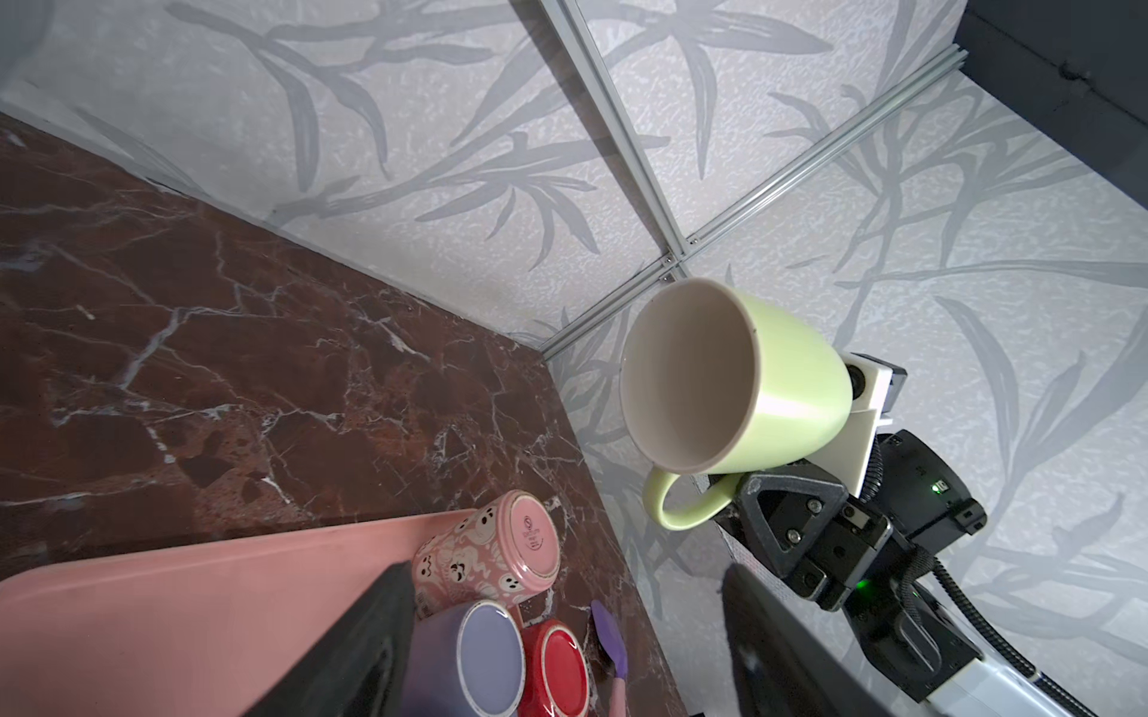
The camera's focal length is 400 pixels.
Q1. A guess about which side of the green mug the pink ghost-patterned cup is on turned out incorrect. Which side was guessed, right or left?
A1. right

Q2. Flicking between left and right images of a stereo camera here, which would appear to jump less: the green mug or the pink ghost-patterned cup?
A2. the pink ghost-patterned cup

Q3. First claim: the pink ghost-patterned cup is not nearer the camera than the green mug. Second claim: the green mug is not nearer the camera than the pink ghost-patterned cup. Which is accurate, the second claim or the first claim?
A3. the first claim

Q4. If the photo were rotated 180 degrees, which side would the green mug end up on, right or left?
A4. left

